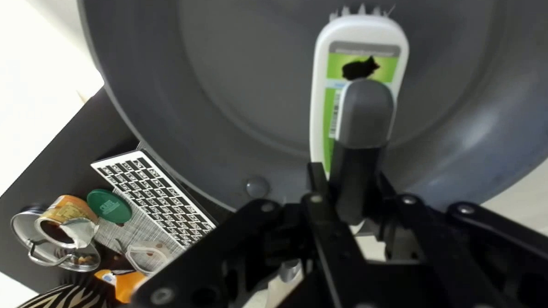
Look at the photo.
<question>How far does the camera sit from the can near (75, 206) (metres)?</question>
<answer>0.66</answer>
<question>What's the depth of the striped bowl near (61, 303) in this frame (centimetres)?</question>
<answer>87</answer>
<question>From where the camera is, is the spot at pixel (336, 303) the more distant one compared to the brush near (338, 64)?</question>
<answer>No.</answer>
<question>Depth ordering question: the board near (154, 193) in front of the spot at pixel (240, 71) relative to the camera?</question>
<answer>No.</answer>
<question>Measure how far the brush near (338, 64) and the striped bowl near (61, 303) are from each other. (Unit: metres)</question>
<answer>1.01</answer>
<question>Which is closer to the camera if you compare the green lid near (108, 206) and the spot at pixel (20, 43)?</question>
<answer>green lid near (108, 206)</answer>
